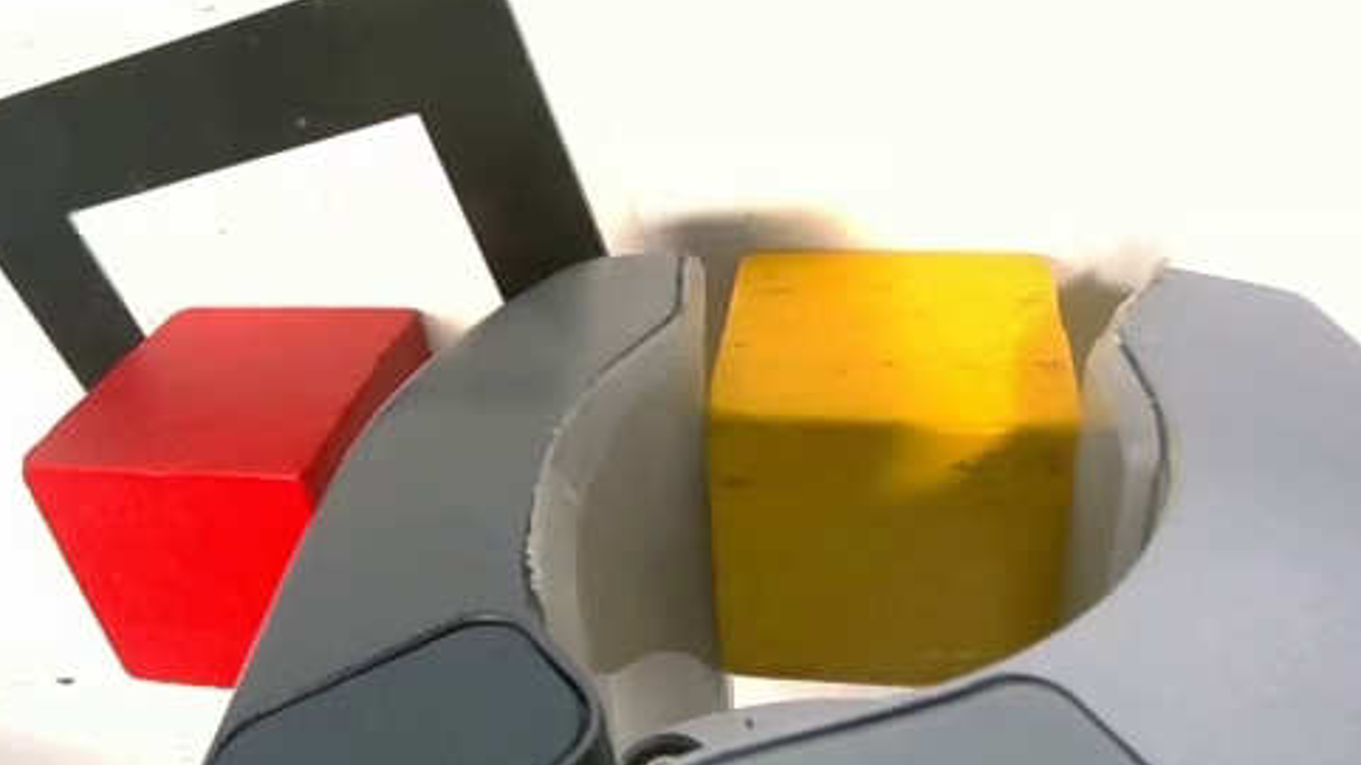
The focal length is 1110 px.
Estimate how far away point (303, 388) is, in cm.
14.8
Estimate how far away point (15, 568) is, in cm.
21.1
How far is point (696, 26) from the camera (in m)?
0.135
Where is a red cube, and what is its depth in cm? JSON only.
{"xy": [182, 481], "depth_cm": 13.5}
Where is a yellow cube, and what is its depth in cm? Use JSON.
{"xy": [890, 419], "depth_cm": 11.3}
